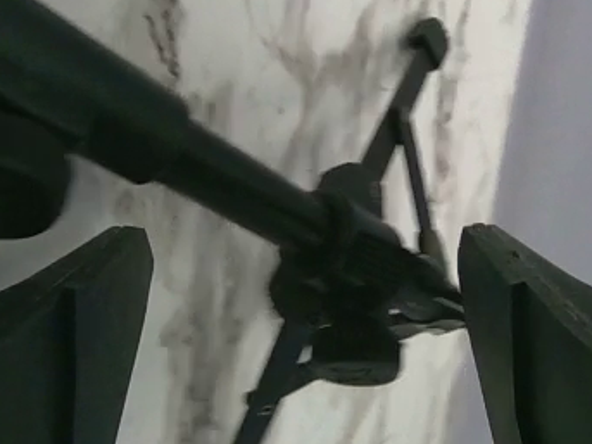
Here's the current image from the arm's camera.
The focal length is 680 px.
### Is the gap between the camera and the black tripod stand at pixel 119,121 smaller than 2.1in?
No.

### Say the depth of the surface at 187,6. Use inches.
Around 6.5in.

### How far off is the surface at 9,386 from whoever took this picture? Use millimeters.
Around 88mm.

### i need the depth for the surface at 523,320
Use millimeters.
Around 102mm.

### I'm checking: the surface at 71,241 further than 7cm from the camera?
Yes.

